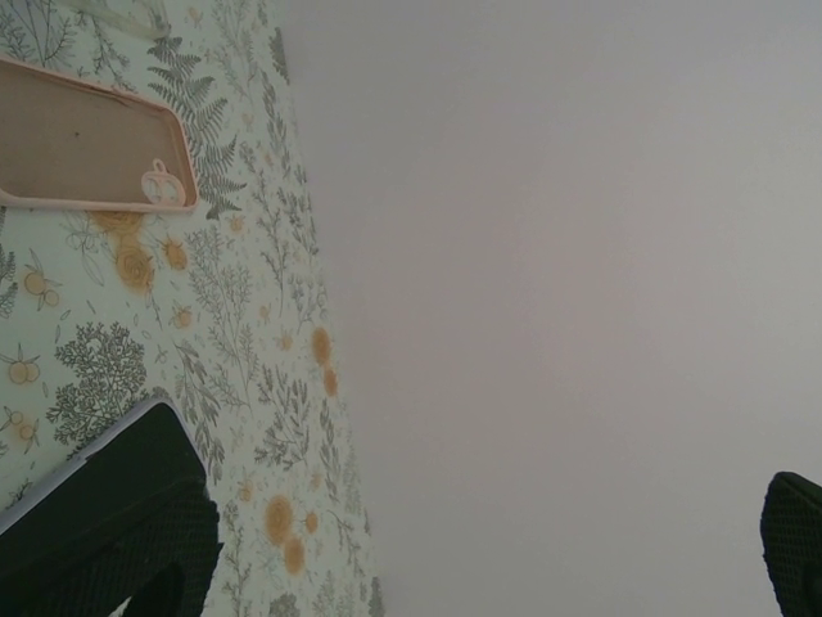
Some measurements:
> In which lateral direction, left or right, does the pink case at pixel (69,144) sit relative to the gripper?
left
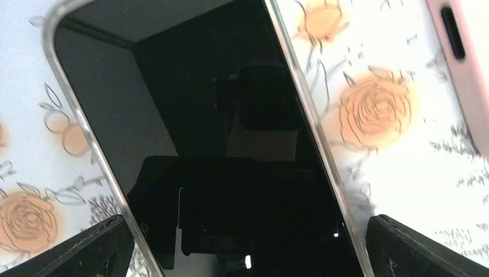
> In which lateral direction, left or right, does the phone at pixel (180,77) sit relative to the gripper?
left
